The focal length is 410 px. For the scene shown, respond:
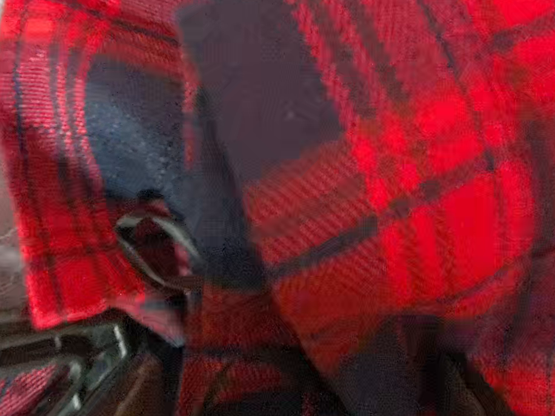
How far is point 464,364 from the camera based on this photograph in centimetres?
9.0

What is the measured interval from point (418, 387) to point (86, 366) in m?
0.081

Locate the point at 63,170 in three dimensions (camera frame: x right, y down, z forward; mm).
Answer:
(-54, -10, 106)

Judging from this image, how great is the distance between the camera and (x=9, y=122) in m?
0.104

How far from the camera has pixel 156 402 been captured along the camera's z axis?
10.1 cm

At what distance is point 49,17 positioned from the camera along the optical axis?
0.103 metres

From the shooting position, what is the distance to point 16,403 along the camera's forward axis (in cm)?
11.1

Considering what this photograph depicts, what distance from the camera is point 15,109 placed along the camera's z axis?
10.3 centimetres

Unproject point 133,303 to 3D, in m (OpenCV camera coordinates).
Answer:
(-0.034, 0.021, 0.105)

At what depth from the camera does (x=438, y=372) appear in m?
0.090

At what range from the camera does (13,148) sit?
10.4 centimetres

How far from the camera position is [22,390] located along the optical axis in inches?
4.36

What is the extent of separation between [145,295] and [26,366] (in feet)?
0.101

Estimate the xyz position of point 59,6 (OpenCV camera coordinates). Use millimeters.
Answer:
(-57, -50, 103)
